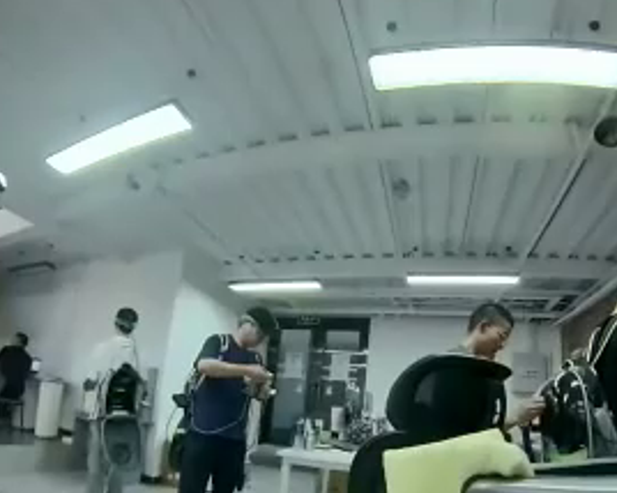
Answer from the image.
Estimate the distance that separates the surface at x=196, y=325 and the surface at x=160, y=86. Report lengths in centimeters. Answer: 292 cm
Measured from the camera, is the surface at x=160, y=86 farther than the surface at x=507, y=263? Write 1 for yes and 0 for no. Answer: 0
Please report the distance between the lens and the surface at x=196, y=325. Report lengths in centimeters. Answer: 429 cm
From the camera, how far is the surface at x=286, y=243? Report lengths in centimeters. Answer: 431 cm
